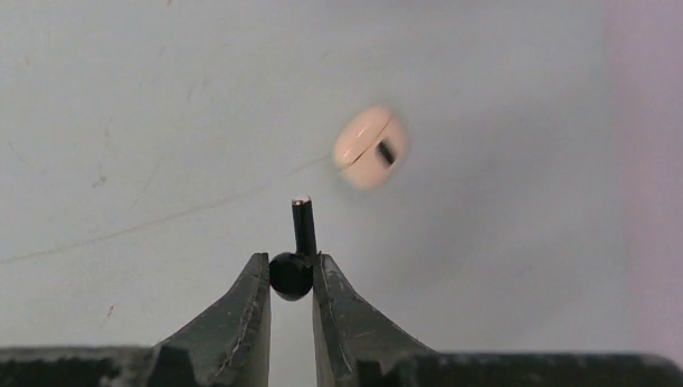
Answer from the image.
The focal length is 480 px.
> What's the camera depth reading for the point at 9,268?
The camera is 22.0 centimeters from the point at 9,268.
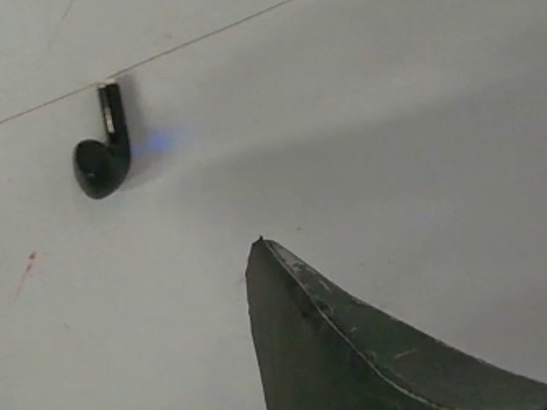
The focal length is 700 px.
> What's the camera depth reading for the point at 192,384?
The camera is 20.3 centimeters from the point at 192,384.
